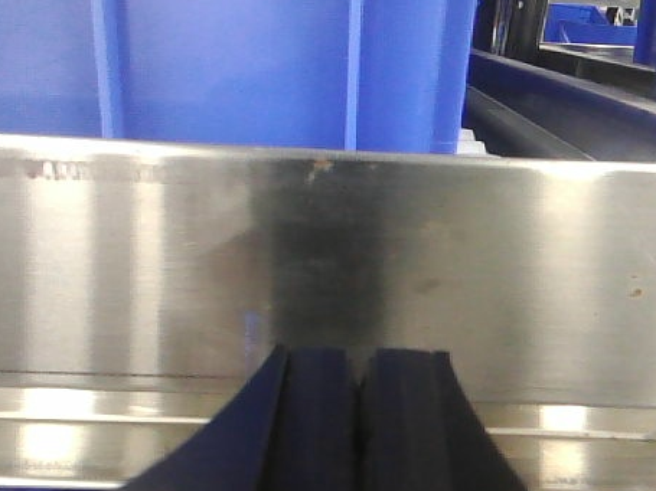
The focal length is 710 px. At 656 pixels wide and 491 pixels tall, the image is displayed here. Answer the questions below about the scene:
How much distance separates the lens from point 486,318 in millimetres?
186

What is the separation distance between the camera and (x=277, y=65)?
0.662 ft

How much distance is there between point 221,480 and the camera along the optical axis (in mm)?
77

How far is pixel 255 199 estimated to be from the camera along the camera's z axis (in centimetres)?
17.1

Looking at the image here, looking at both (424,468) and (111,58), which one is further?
(111,58)

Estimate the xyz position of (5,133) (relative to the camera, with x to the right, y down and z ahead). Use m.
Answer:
(-0.084, -0.029, 0.187)

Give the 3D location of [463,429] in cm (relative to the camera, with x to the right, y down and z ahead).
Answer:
(1.8, 2.4, 9.3)

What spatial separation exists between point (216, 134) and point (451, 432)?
5.03 inches

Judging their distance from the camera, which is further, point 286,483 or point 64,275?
point 64,275

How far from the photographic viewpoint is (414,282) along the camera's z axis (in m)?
0.182

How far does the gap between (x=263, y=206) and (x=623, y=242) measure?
0.091 m

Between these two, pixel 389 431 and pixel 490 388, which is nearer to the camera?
pixel 389 431

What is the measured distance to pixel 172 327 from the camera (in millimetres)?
184

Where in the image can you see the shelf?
(333,262)

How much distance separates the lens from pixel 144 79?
0.199 metres

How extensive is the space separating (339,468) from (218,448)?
14mm

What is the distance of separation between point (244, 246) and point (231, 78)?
0.178 feet

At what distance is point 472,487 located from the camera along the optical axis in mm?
80
